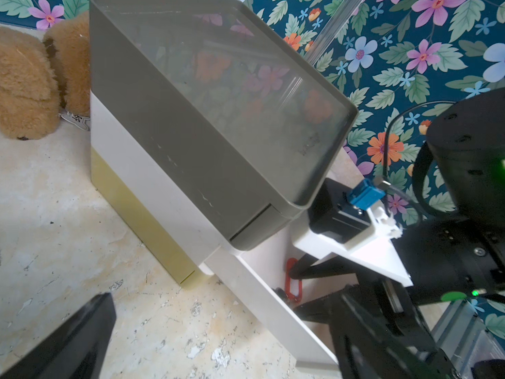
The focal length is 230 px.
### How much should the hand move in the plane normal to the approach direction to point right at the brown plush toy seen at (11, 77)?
Shift 8.5 inches left and 2.7 inches up.

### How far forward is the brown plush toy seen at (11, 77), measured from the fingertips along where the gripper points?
Around 7.3 inches to go.

